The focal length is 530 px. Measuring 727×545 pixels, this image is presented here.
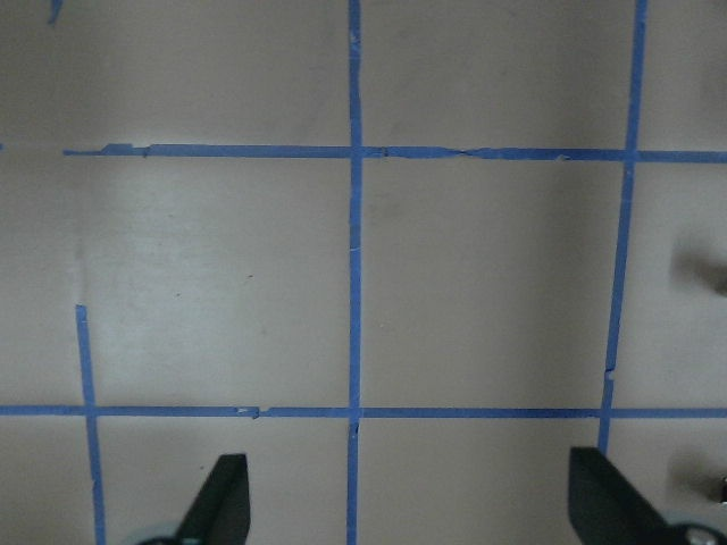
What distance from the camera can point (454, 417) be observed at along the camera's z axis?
1.636 feet

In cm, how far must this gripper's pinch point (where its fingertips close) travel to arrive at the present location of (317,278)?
32.2

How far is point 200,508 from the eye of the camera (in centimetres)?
11.6

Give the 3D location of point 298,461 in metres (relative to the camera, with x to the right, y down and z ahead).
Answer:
(-0.065, 0.181, 0.504)

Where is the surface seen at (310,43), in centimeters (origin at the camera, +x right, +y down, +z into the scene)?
(-4.6, -19.0, 43.7)

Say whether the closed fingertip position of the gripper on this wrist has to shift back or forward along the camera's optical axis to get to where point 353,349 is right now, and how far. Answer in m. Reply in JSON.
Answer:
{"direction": "forward", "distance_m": 0.325}

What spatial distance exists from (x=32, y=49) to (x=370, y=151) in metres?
0.293

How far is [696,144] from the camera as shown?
456 mm

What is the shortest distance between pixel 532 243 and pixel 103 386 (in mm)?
412

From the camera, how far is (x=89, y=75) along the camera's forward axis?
1.442ft

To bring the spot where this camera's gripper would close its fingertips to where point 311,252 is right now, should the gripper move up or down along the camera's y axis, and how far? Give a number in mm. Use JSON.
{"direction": "up", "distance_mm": 75}

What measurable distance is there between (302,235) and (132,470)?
28.1 cm

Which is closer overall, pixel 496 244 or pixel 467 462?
pixel 496 244

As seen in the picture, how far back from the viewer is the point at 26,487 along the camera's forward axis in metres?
0.506

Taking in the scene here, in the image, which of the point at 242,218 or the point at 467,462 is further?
the point at 467,462

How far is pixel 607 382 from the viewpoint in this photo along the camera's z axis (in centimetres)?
49.4

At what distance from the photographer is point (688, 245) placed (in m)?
0.472

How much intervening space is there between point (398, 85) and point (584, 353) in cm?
29.4

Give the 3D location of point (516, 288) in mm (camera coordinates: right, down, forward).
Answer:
(136, 15, 477)

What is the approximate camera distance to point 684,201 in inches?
18.29

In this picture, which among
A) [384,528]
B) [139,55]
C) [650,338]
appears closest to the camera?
[139,55]

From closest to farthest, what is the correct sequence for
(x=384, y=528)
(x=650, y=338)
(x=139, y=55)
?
(x=139, y=55) → (x=650, y=338) → (x=384, y=528)

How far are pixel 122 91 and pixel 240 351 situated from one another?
24.5cm

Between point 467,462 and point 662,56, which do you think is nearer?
point 662,56

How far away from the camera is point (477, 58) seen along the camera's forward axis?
44.1cm

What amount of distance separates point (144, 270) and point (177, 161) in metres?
0.101

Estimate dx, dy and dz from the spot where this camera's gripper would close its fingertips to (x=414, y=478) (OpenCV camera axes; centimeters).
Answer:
(3.5, 14.1, 34.9)
